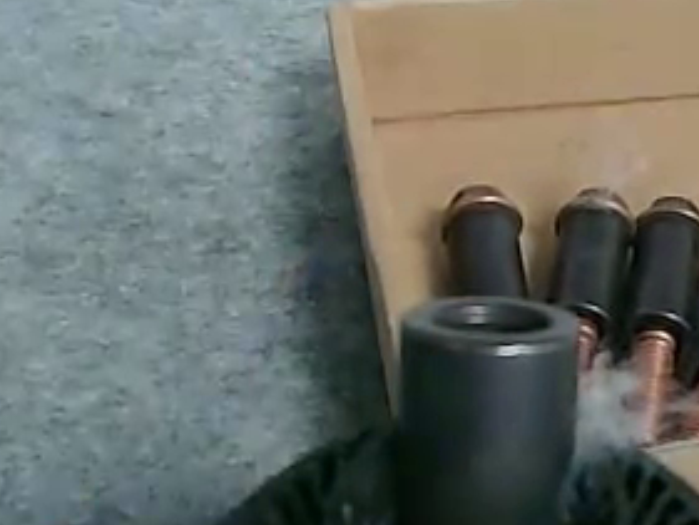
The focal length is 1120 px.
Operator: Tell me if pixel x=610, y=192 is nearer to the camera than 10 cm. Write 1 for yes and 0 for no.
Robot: 0
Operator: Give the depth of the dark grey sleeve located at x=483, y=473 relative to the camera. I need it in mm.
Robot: Around 102 mm
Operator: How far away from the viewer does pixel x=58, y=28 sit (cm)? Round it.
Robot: Around 37 cm
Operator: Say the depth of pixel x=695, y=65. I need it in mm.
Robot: Around 324 mm
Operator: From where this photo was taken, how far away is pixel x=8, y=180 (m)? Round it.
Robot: Around 0.31 m
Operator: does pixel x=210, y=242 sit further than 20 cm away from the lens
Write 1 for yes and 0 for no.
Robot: 1
